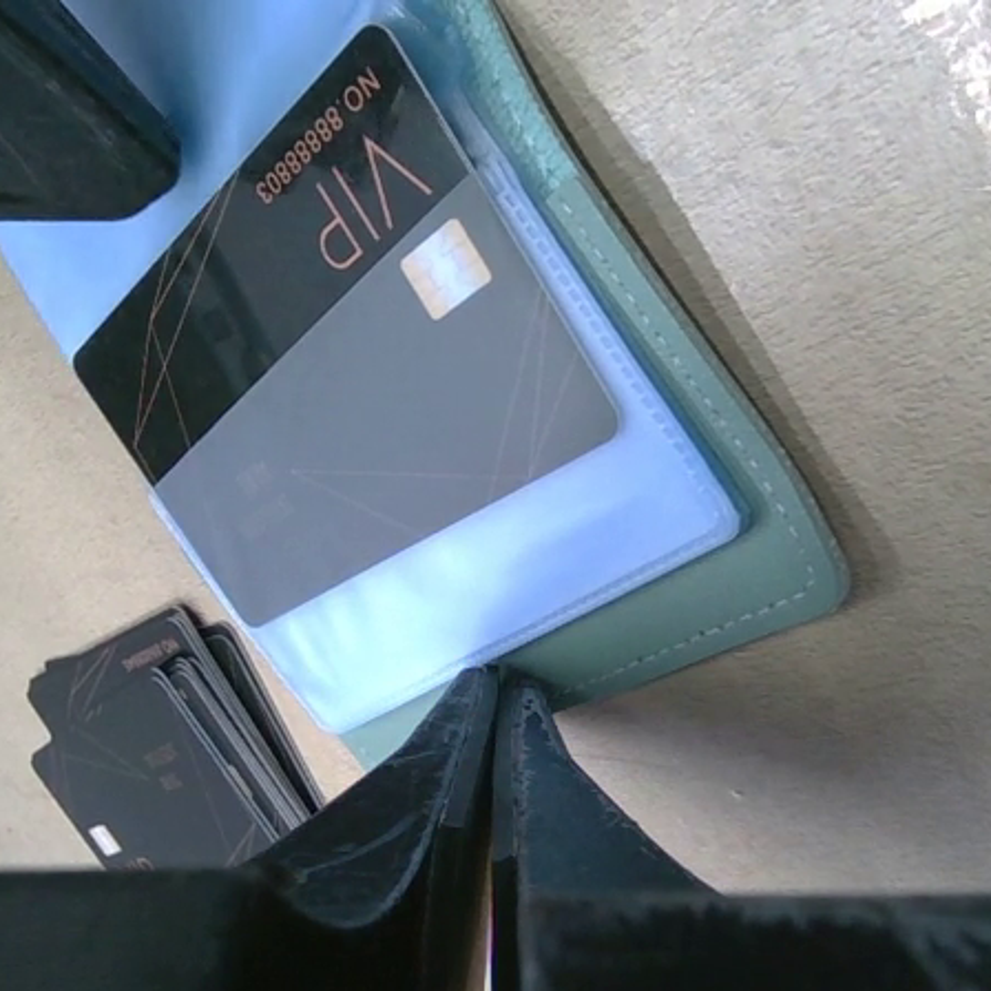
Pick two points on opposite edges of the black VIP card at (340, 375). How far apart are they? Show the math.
Physical span ≈ 5.3 cm
Opposite edges: (225, 188), (437, 531)
Span in pixels = √((437 − 225)² + (531 − 188)²) = 403 px
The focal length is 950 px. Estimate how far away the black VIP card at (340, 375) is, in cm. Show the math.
Depth = focal length × physical span ÷ span in pixels = 950 × 5.3 ÷ 403 = 12.5 cm
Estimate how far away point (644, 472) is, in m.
0.116
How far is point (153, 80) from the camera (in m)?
0.130
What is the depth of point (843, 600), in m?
0.115
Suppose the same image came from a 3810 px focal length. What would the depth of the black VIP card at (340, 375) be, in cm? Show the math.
Depth = focal length × physical span ÷ span in pixels = 3810 × 5.3 ÷ 403 = 50.1 cm
